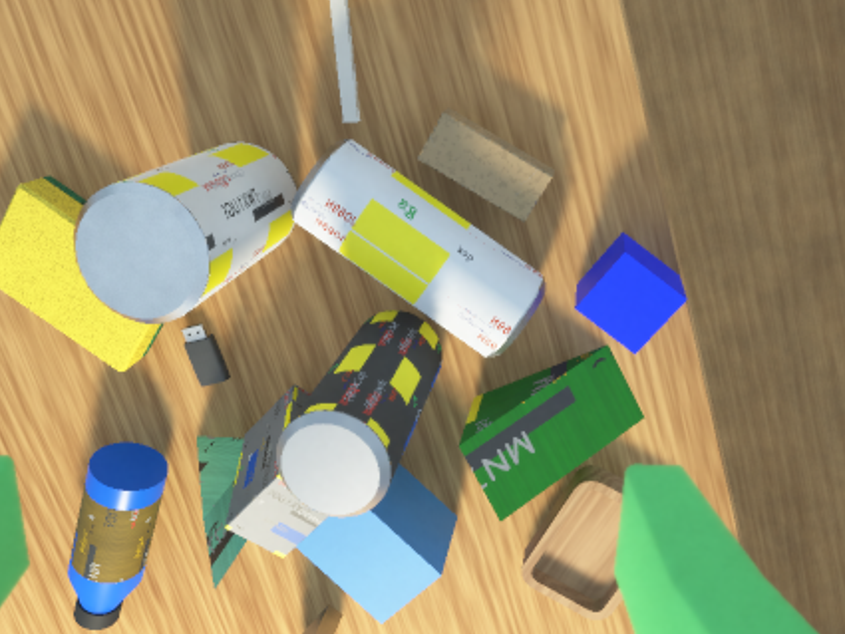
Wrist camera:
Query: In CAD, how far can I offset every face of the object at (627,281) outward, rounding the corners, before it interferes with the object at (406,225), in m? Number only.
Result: 0.016
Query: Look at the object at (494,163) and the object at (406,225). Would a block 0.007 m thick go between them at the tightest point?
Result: yes
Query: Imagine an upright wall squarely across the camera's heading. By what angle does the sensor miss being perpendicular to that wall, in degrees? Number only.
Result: 24
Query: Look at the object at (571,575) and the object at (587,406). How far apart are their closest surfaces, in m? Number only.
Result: 0.016
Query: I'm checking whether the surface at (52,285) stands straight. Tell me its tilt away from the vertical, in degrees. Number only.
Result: 90
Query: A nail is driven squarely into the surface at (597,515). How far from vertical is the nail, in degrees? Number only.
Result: 0
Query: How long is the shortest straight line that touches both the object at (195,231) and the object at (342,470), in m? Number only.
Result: 0.067
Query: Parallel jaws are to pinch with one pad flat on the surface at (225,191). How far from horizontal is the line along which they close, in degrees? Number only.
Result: 0
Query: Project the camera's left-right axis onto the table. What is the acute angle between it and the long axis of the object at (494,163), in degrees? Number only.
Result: 29
